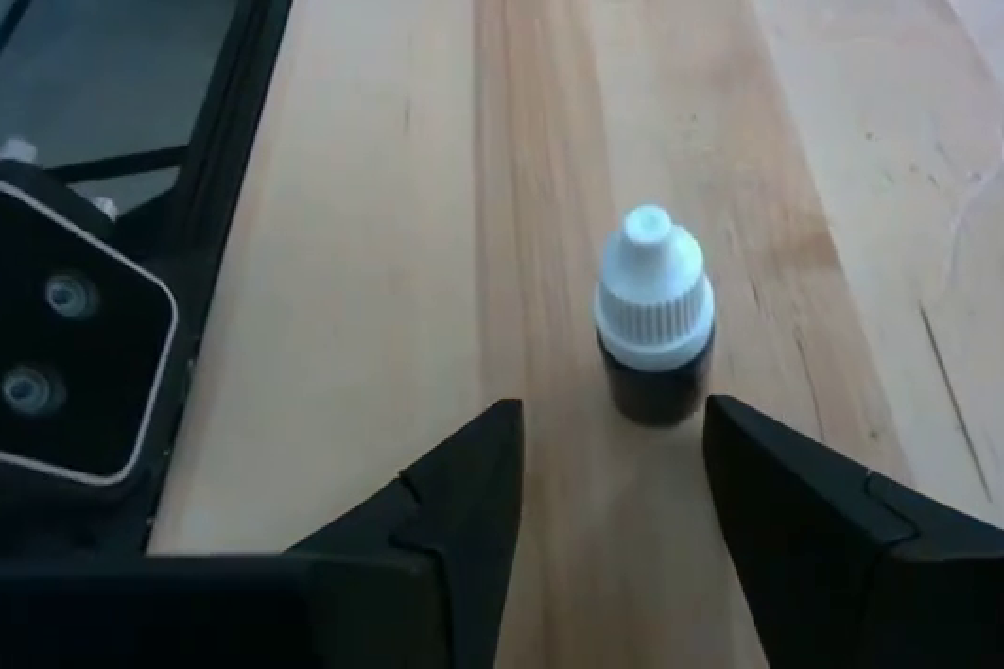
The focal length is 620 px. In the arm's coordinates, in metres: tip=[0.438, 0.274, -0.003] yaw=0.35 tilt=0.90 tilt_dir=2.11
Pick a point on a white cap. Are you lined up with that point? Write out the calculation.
White cap: pixel (653, 327)
Spot straight below the gripper: (628, 431)
Gap right in the picture ≈ 0.009 m
Gap up in the picture ≈ 0.003 m
Picture right, in the arm's axes = (cos(yaw), sin(yaw)) = (cos(0.35), sin(0.35)) = (0.939, 0.343)
Picture up, in the arm's axes = (-sin(yaw), cos(yaw)) = (-0.343, 0.939)
Move = gap right × picture right + gap up × picture up = 0.009 × (0.939, 0.343) + 0.003 × (-0.343, 0.939) = (0.007, 0.006) m
Goal = tip + move = (0.438, 0.274) + (0.007, 0.006) = (0.445, 0.280) m
Length of the move = √(0.007² + 0.006²) = 0.009 m
Lined up (within 0.02 m)? 0.009 < 0.02, so yes
